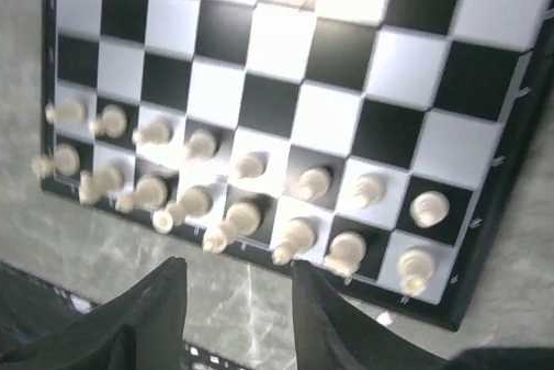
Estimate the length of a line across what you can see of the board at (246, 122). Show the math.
Real size ≈ 26.0 cm
Edges: (41, 111), (530, 138)
Apparent size = √((530 − 41)² + (138 − 111)²) = 490 px
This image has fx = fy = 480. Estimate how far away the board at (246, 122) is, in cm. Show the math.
Depth = focal length × real size / apparent size = 480 × 26.0 / 490 = 25.5 cm
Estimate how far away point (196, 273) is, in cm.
32.3
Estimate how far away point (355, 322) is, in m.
0.091
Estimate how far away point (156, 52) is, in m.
0.268
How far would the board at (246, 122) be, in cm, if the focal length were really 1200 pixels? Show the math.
Depth = focal length × real size / apparent size = 1200 × 26.0 / 490 = 63.7 cm
